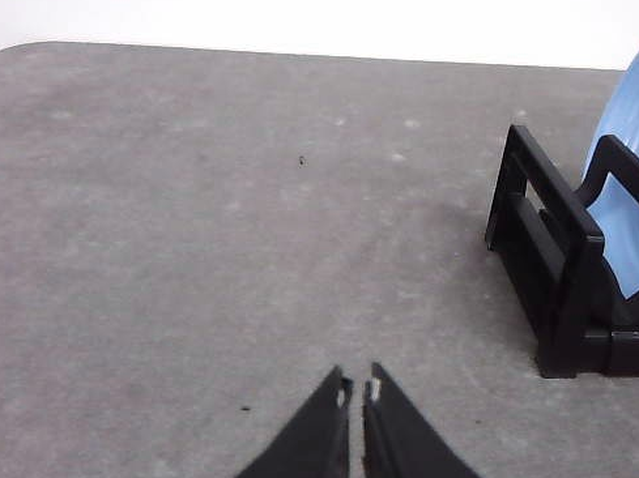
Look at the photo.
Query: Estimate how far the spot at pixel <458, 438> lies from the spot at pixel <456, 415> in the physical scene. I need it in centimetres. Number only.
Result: 1.2
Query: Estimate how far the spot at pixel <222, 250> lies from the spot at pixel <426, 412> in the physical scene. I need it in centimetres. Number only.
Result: 16.2
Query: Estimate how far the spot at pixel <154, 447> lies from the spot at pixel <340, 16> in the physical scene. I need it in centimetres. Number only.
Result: 55.4
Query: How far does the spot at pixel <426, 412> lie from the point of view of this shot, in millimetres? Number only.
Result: 258
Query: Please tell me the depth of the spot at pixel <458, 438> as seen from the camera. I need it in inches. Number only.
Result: 9.7
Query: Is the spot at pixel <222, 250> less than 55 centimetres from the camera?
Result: yes
